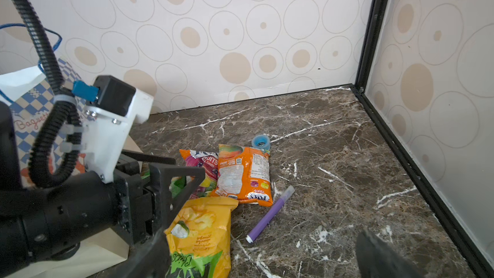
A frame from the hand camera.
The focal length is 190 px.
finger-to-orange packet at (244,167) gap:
34 cm.
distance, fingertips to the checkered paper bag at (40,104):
38 cm.
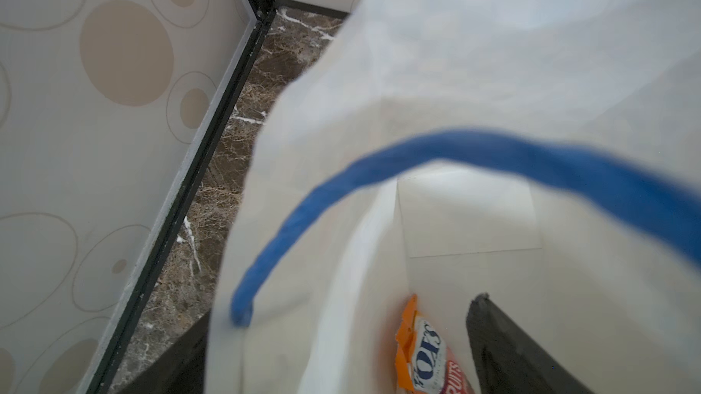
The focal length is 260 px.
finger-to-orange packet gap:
21 cm.
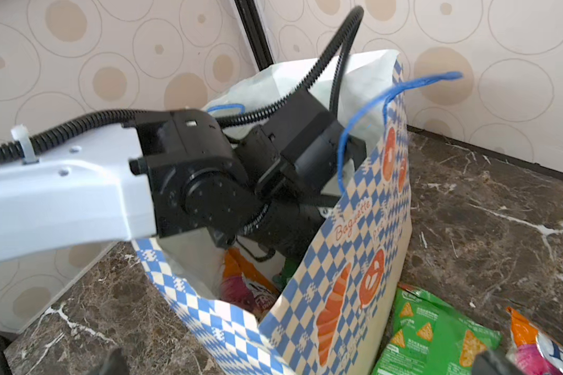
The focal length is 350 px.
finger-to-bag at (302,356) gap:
17 cm.
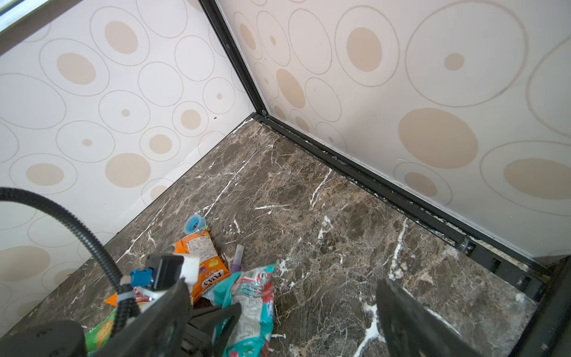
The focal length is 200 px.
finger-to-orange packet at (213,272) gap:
34 cm.
